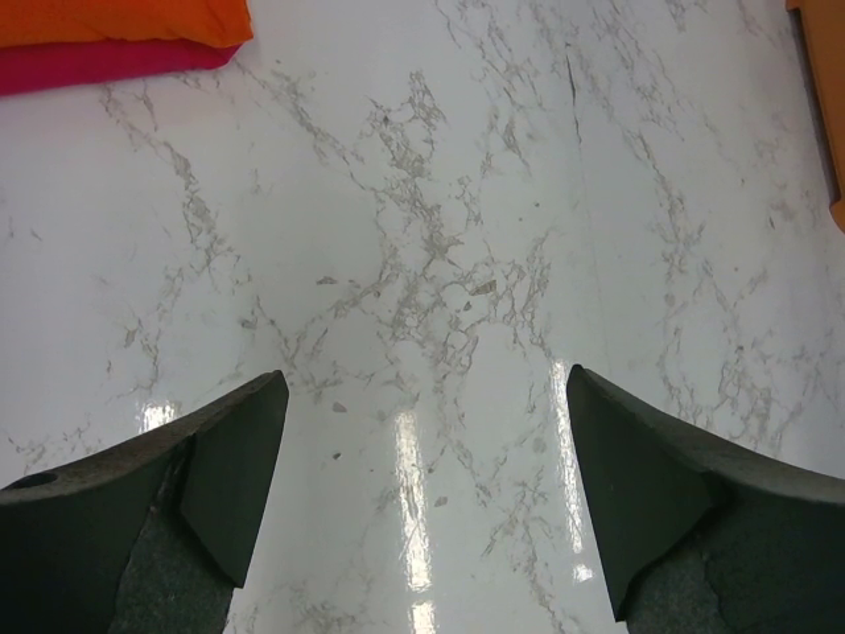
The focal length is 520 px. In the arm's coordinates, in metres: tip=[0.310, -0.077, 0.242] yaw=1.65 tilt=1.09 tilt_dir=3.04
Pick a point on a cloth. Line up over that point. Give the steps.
Cloth: at (40, 66)
Where the gripper would land: (320, 403)
Offset right in the picture ≈ -0.180 m
Offset up in the picture ≈ 0.198 m
Picture right, in the arm's axes = (cos(yaw), sin(yaw)) = (cos(1.65), sin(1.65)) = (-0.079, 0.997)
Picture up, in the arm's axes = (-sin(yaw), cos(yaw)) = (-0.997, -0.079)
Move = offset right · picture right + offset up · picture up = -0.180 · (-0.079, 0.997) + 0.198 · (-0.997, -0.079) = (-0.183, -0.195) m
New position = tip + move = (0.310, -0.077) + (-0.183, -0.195) = (0.127, -0.272) m
Distance to move = √((-0.183)² + (-0.195)²) = 0.267 m
Already lined up (within 0.02 m)? 0.267 ≥ 0.02, so no
